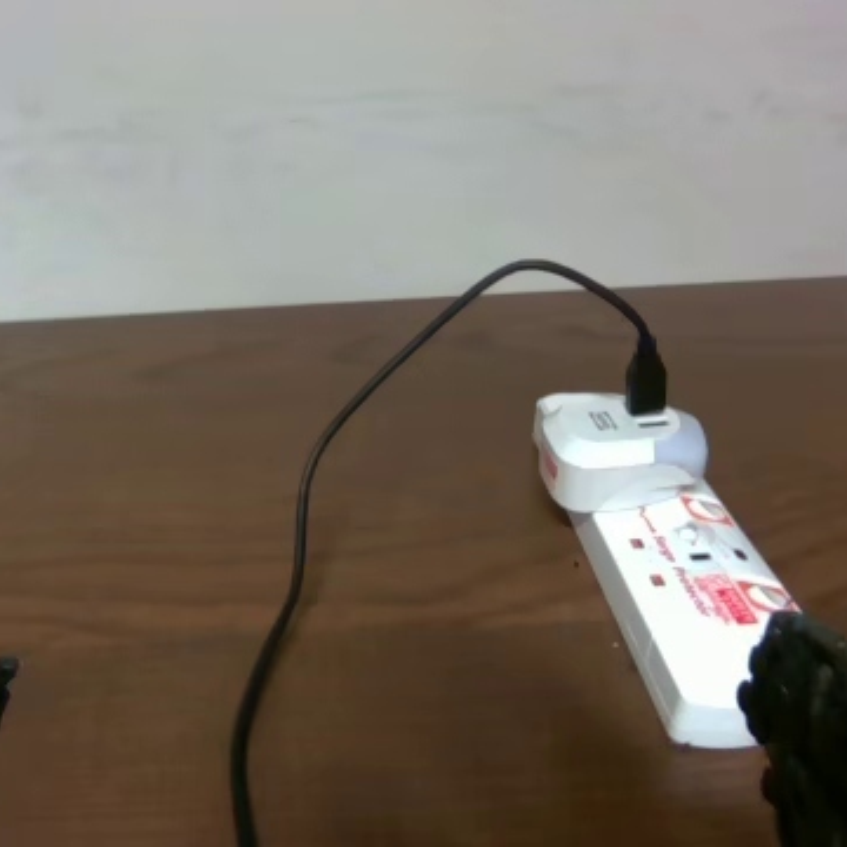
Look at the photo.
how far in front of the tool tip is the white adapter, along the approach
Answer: 8.9 inches
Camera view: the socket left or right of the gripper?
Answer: Right
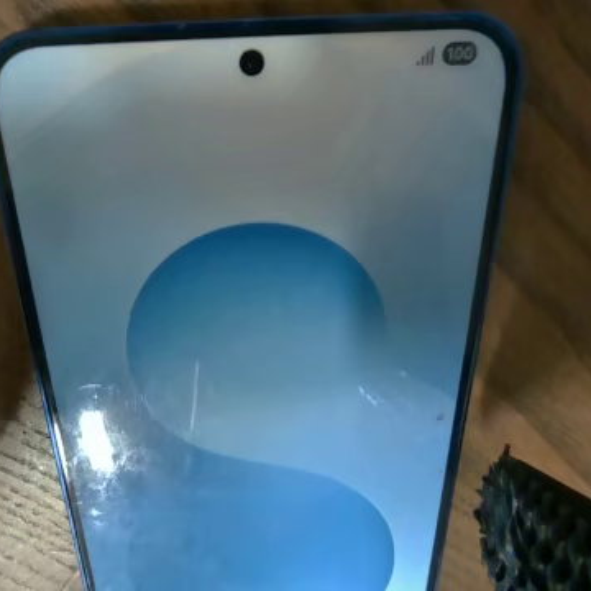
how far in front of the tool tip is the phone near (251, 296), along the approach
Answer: 0.4 inches
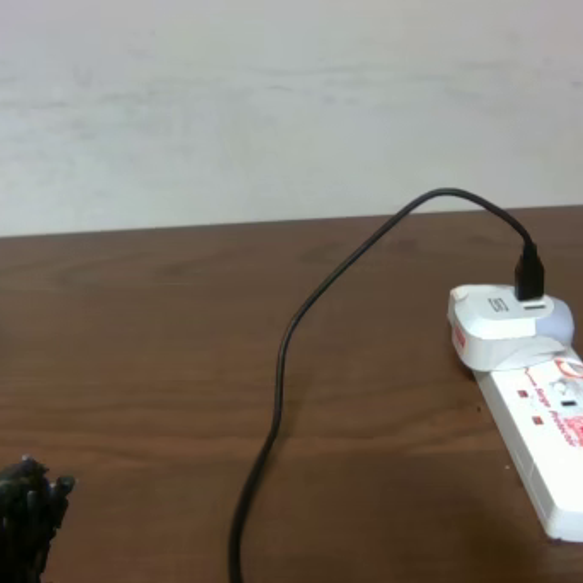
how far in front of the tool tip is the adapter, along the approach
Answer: 8.8 inches
